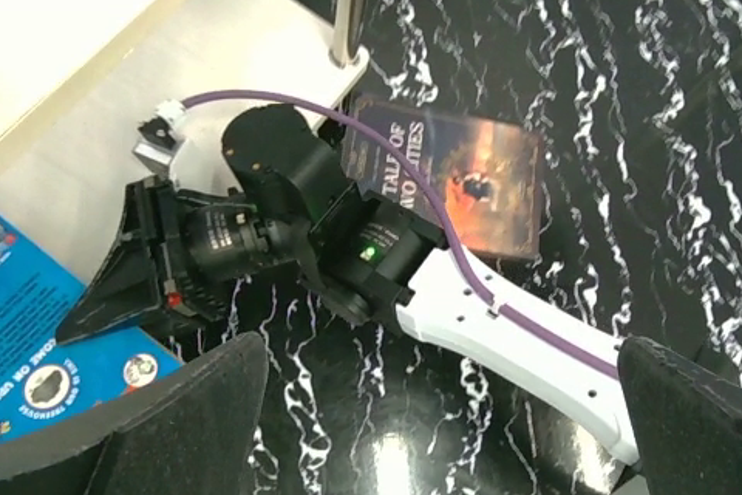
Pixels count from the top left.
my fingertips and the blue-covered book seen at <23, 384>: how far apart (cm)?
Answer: 38.8
